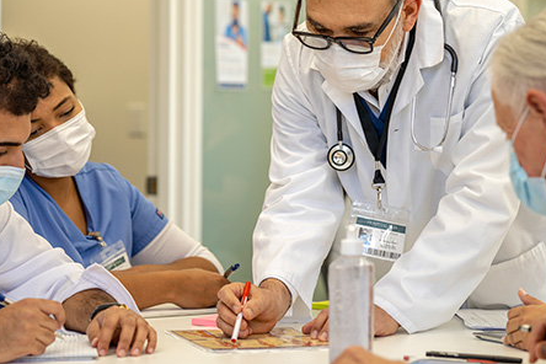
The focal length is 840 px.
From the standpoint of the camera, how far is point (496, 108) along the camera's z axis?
1.22 m

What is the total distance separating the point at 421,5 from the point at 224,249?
182cm

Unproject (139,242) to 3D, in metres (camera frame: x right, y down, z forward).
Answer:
(-0.43, 0.20, 2.69)

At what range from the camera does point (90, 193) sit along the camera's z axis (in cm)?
253

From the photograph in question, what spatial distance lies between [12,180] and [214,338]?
1.80 ft

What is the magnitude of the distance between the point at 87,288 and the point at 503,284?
0.97 metres

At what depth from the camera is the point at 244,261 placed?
3682 mm

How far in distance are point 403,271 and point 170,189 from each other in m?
1.82

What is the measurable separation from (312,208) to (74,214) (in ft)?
2.51

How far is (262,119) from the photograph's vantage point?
371 cm

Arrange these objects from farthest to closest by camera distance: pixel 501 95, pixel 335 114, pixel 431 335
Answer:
pixel 335 114, pixel 431 335, pixel 501 95

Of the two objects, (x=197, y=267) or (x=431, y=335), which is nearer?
(x=431, y=335)

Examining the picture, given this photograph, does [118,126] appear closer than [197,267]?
No

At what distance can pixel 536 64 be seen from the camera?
3.73 ft

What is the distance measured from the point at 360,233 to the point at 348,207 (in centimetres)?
89

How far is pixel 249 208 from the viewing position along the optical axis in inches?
146

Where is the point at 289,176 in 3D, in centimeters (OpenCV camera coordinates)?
(4, -1, 216)

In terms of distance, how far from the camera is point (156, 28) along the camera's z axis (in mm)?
3457

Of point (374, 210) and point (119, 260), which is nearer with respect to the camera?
point (374, 210)

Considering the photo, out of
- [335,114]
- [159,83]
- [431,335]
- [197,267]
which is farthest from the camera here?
[159,83]

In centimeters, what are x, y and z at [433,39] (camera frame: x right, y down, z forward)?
(38, -34, 201)

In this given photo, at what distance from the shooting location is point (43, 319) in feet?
5.01

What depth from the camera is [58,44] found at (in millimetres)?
4360
